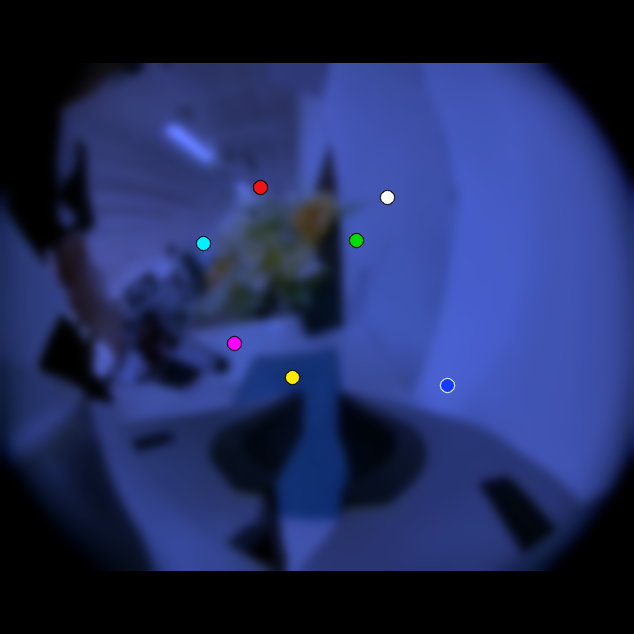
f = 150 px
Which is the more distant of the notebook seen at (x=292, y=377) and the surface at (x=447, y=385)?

The notebook seen at (x=292, y=377).

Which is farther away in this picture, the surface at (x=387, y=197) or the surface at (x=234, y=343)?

The surface at (x=234, y=343).

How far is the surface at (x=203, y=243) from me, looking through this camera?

330.4 cm.

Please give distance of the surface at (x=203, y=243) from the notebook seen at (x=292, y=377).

493.0 cm.

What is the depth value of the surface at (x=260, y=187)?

342.7 cm.

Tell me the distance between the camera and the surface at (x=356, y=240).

28.6 cm.

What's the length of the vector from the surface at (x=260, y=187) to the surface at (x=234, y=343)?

523.2 cm.

